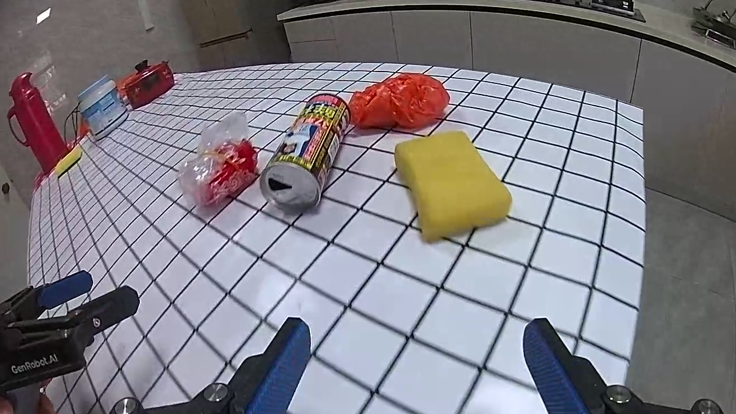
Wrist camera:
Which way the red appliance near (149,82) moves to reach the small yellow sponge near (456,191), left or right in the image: right.
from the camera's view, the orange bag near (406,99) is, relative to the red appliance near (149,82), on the right.
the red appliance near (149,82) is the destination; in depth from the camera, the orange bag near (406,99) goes farther
